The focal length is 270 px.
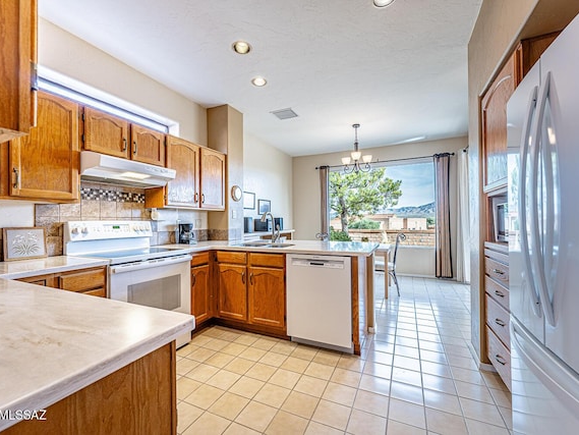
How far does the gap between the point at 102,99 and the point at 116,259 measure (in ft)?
5.27

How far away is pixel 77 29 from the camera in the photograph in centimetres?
211

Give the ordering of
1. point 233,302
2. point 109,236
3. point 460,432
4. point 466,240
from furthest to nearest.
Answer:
point 466,240, point 233,302, point 109,236, point 460,432

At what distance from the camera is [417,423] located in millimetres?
1550

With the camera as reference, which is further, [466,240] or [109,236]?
[466,240]

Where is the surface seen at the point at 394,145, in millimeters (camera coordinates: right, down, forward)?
(2097, -1454, 5517)

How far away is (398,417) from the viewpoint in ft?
5.24

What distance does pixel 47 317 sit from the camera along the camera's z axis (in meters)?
0.74

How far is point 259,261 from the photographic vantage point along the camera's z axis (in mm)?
2676

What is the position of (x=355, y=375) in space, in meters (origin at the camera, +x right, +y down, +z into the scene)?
(0.49, 1.16, 2.02)

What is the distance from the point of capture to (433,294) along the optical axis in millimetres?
4093

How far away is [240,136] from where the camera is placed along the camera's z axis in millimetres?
3787

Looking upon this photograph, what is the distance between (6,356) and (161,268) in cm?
185

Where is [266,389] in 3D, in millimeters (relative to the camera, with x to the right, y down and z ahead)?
(-161, 1166, 1838)

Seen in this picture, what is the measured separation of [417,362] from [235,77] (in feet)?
10.4

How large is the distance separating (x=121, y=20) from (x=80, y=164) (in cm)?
114

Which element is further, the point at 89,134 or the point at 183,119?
the point at 183,119

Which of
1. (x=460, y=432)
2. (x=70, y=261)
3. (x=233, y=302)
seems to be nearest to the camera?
(x=460, y=432)

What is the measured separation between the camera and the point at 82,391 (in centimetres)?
52

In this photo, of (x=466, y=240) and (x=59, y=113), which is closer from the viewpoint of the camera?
(x=59, y=113)

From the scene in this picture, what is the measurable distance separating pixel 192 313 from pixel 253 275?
693 mm

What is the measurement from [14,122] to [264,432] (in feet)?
5.58

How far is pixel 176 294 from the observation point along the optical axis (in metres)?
2.44
